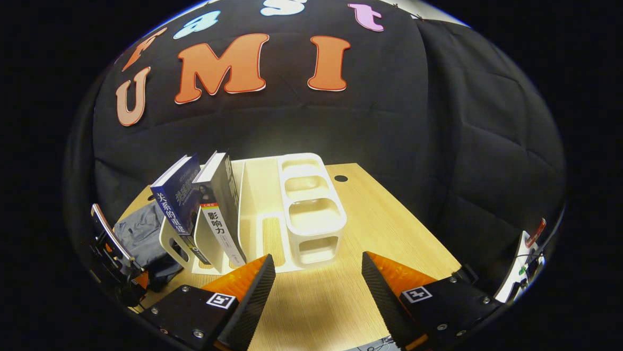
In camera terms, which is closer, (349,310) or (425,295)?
(425,295)

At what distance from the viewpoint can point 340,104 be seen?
2.009ft

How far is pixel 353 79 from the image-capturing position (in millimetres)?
550

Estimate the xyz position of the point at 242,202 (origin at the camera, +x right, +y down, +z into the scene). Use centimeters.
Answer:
(-14.6, 6.3, 33.3)

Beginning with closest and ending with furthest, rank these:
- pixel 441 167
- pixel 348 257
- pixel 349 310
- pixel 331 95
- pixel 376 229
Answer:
pixel 349 310 < pixel 348 257 < pixel 376 229 < pixel 331 95 < pixel 441 167

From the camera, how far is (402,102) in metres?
0.64

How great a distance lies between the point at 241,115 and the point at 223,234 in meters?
0.49

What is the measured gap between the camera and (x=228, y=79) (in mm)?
447

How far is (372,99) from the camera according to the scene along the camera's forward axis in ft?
2.02

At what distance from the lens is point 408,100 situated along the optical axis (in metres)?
0.63

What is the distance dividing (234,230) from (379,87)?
750 mm

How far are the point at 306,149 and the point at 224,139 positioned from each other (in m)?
0.34

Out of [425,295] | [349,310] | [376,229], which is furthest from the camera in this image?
[376,229]

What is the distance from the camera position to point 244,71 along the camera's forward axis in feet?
1.47

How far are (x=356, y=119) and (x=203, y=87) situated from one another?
620 millimetres

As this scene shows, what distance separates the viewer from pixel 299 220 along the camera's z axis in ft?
0.88

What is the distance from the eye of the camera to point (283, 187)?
31.5cm

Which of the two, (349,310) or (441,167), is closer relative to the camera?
(349,310)

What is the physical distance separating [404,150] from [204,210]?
893 mm

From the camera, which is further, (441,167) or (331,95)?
(441,167)

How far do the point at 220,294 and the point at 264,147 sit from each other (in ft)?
2.13

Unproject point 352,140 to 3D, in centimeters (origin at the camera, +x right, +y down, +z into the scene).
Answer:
(17.8, -17.7, 72.3)

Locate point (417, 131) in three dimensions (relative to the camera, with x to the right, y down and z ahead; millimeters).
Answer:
(554, -269, 745)
